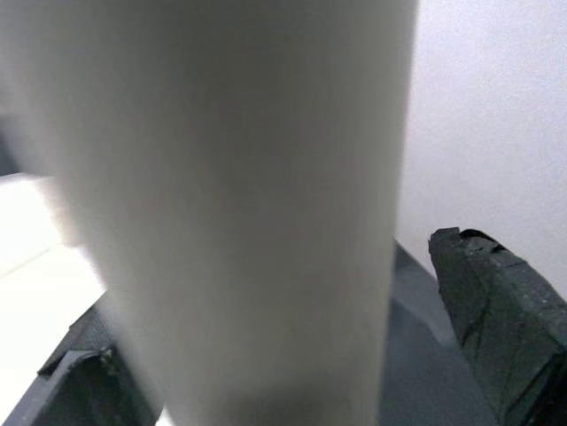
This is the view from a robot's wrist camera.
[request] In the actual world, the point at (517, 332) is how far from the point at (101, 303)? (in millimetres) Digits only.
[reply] 78
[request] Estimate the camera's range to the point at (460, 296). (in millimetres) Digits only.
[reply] 82
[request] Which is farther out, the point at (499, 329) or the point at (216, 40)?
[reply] point at (499, 329)
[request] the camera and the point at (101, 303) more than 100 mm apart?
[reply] No.
